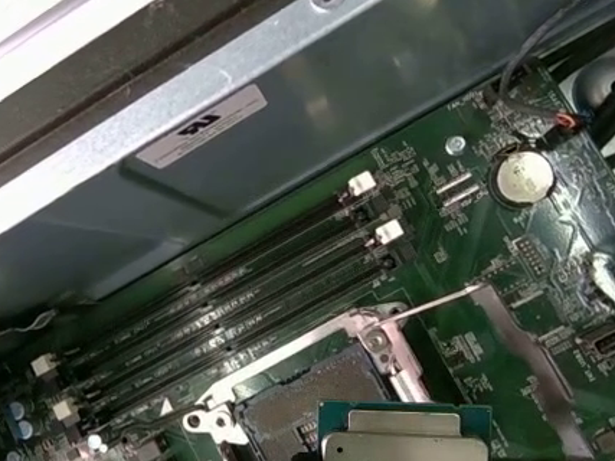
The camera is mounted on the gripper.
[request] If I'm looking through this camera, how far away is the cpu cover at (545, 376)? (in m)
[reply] The camera is 0.217 metres from the cpu cover at (545, 376).
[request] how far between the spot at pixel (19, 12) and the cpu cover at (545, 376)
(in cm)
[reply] Roughly 28.7 centimetres.
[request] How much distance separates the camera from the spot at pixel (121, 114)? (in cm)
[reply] The spot at pixel (121, 114) sits about 8.5 centimetres away.
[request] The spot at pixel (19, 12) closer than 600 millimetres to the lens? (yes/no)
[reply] Yes
